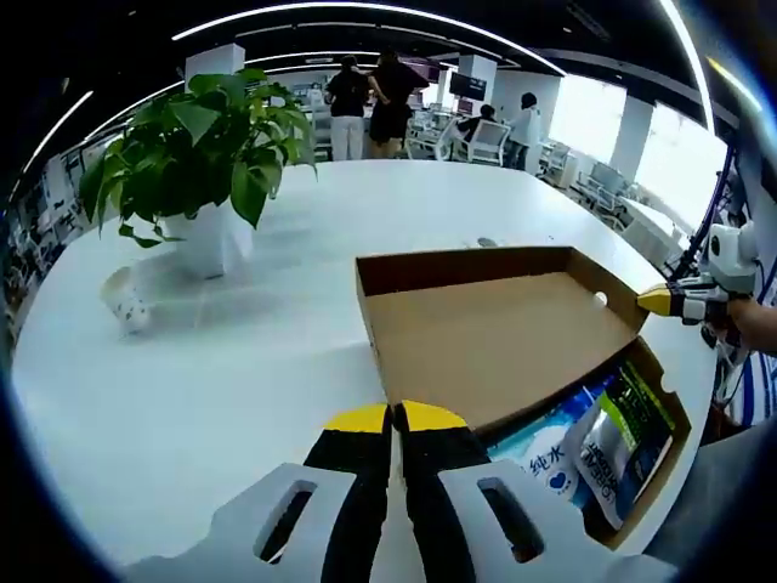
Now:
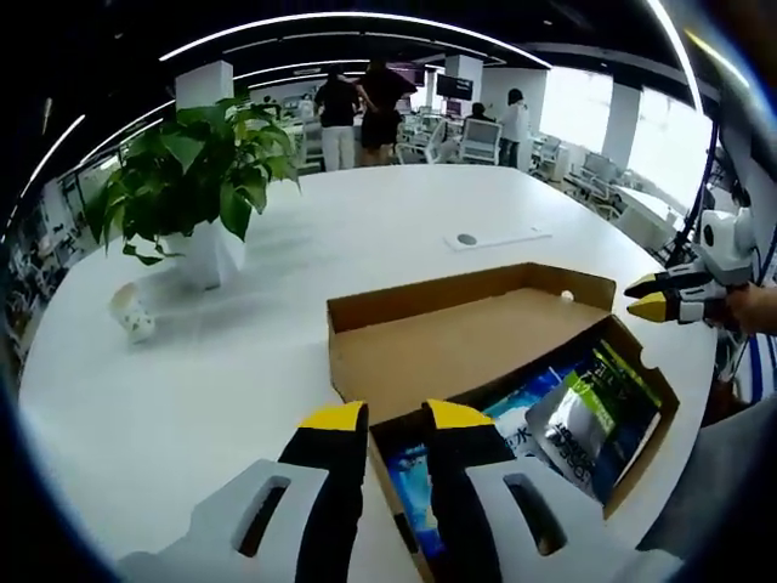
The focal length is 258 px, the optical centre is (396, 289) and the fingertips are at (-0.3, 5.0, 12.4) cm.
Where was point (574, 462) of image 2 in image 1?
[602, 481]
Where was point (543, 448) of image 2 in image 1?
[578, 468]
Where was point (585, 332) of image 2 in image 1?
[617, 353]
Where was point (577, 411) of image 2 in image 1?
[607, 431]
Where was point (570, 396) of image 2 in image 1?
[601, 417]
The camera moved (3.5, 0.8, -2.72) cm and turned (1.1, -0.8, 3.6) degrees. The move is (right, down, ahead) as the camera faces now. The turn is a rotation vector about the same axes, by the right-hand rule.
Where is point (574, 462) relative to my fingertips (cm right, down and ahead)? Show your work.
Same point in image 1: (602, 481)
Lens distortion: too large to triangulate
Estimated depth ≈ 12.7 cm
Right of the camera ≈ 13.7 cm
Down from the camera ≈ 13.3 cm
Offset = (right, down, depth) - fingertips = (13.7, 13.3, 12.7) - (-0.3, 5.0, 12.4) = (14.0, 8.3, 0.3) cm
Between the fingers? no
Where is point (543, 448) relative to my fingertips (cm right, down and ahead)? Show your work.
Same point in image 1: (578, 468)
Lens distortion: too large to triangulate
Estimated depth ≈ 14.0 cm
Right of the camera ≈ 10.9 cm
Down from the camera ≈ 11.8 cm
Offset = (right, down, depth) - fingertips = (10.9, 11.8, 14.0) - (-0.3, 5.0, 12.4) = (11.2, 6.8, 1.6) cm
Between the fingers? no
